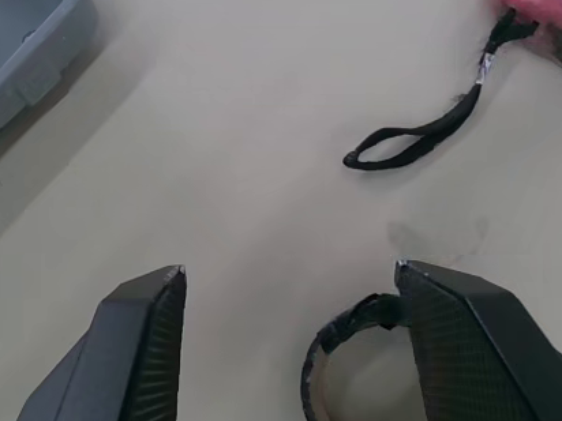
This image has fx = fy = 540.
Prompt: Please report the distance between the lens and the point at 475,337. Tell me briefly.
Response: The z-distance from the camera to the point at 475,337 is 7.2 centimetres.

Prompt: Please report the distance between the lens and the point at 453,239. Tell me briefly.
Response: The z-distance from the camera to the point at 453,239 is 14.2 centimetres.

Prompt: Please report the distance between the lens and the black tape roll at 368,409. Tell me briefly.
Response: The z-distance from the camera to the black tape roll at 368,409 is 12.0 centimetres.

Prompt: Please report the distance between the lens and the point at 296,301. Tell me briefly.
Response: The z-distance from the camera to the point at 296,301 is 13.7 centimetres.

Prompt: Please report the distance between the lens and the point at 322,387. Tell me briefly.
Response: The z-distance from the camera to the point at 322,387 is 11.8 centimetres.

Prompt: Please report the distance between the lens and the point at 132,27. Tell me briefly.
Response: The z-distance from the camera to the point at 132,27 is 18.0 centimetres.

